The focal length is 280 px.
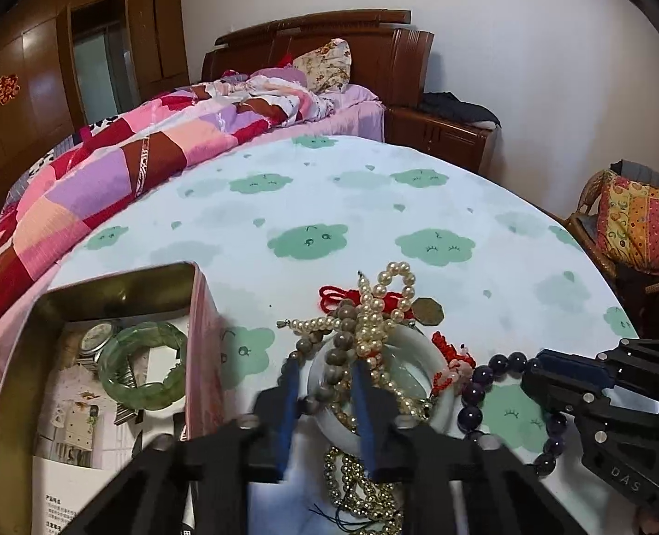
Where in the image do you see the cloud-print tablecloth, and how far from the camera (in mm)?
(366,198), 278 mm

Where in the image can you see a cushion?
(638, 221)

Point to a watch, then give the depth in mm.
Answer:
(97, 338), 136 mm

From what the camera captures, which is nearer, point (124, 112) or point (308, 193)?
point (308, 193)

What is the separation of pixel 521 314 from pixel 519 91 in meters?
1.591

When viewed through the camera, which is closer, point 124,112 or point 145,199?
point 145,199

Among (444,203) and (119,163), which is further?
(119,163)

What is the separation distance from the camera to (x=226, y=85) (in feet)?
4.003

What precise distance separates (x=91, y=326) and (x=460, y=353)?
10.24 inches

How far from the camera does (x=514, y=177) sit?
135.4 centimetres

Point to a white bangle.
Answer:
[440,359]

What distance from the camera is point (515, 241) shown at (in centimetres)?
23.1

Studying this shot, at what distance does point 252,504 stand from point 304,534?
0.028m

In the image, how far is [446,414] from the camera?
0.363ft

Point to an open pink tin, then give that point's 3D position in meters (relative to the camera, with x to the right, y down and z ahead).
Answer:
(203, 327), at (-0.064, 0.029, 0.131)

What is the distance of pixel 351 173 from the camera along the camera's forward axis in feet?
1.038

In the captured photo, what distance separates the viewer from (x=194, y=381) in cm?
10.0

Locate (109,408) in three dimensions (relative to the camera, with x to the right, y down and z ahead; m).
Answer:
(-0.135, 0.082, 0.117)

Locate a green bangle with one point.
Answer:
(143, 368)

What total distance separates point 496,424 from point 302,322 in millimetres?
129

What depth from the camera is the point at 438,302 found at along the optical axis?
0.607 feet

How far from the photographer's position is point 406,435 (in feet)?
0.222

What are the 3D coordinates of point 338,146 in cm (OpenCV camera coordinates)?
(1.3, -17.0, 37.3)
